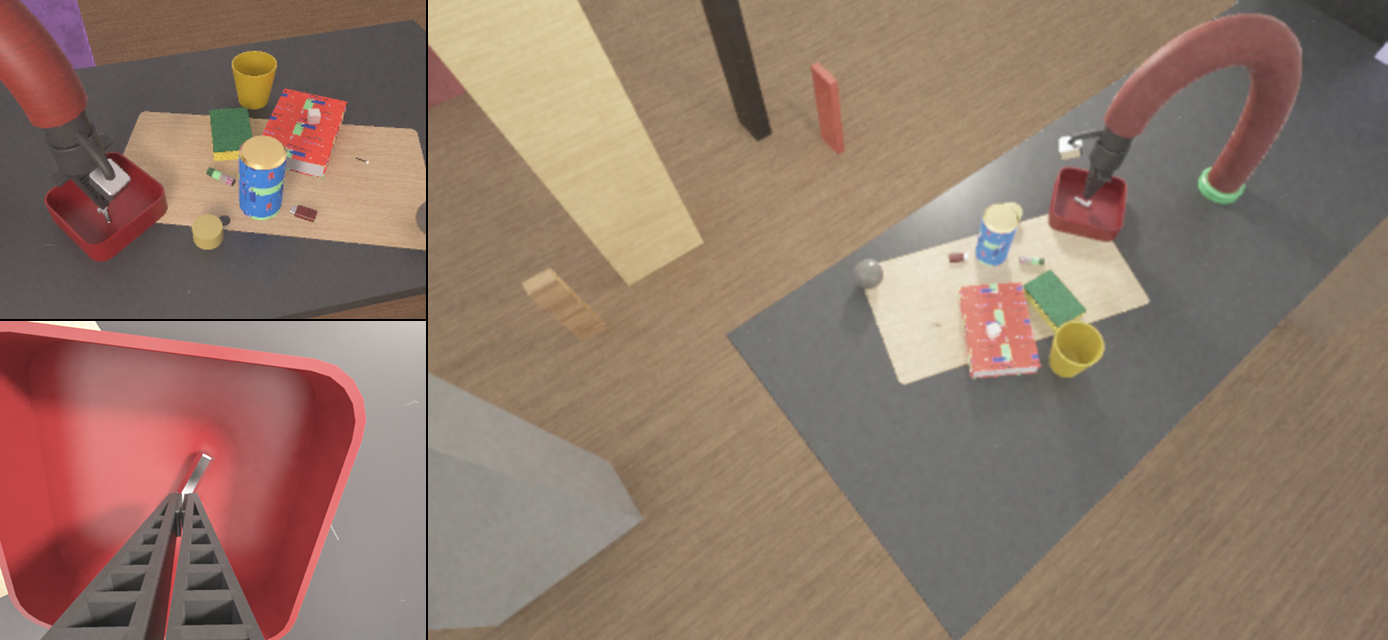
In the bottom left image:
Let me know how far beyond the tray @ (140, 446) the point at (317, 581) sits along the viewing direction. around 43 millimeters
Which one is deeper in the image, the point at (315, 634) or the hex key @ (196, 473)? the point at (315, 634)
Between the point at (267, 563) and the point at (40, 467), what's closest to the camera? the point at (40, 467)
